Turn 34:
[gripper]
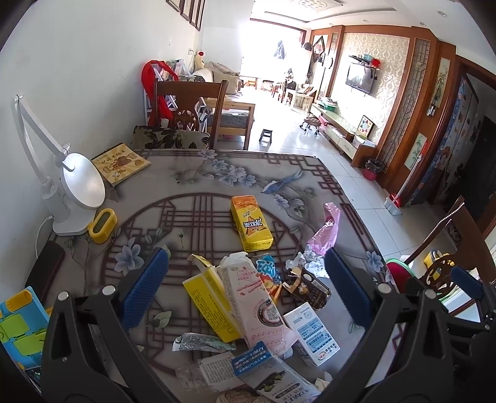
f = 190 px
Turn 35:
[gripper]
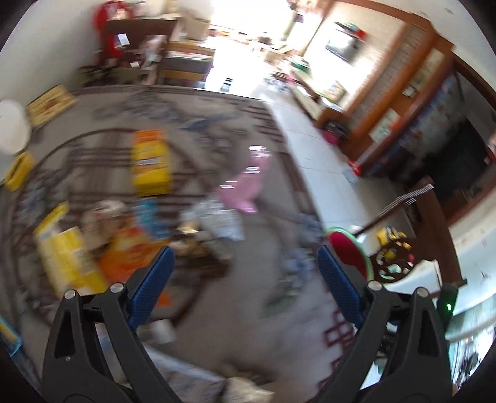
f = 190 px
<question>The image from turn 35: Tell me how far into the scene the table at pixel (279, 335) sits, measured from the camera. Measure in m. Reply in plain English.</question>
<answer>0.238 m, roughly.</answer>
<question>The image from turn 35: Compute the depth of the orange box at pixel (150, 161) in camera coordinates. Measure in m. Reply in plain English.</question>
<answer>0.292 m or so.</answer>
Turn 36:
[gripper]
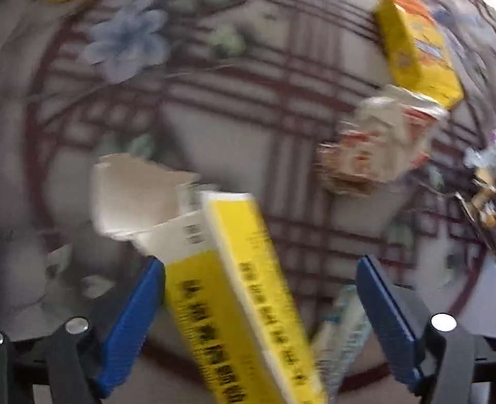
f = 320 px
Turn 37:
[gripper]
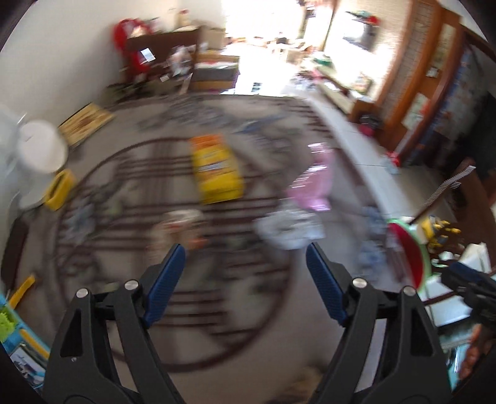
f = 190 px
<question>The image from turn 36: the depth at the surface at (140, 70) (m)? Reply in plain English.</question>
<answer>Around 0.210 m.</answer>
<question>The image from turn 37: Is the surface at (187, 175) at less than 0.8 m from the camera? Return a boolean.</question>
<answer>true</answer>
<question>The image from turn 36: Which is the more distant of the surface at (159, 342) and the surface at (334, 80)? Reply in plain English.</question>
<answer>The surface at (334, 80) is the farther one.</answer>
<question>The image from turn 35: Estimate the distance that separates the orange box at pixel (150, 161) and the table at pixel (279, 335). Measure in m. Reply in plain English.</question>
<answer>I get 0.355 m.</answer>
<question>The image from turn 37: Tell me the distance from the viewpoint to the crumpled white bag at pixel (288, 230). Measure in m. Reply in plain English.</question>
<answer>Somewhere near 0.248 m.</answer>
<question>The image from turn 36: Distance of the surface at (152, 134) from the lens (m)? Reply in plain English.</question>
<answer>The surface at (152, 134) sits about 0.199 m away.</answer>
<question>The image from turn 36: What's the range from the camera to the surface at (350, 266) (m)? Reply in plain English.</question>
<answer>I'd estimate 0.206 m.</answer>
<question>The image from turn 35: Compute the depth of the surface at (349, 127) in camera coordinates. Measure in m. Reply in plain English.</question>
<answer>Somewhere near 2.236 m.</answer>
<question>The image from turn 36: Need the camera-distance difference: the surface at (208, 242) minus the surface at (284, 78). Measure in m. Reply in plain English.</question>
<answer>Depth difference is -0.113 m.</answer>
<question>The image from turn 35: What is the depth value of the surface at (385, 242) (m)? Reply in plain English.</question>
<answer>Somewhere near 1.552 m.</answer>
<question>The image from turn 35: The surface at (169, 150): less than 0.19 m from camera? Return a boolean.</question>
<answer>false</answer>
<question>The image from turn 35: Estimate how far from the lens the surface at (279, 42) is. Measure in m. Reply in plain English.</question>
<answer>Its depth is about 3.513 m.</answer>
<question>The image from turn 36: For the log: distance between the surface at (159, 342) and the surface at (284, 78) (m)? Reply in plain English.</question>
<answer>0.207 m</answer>
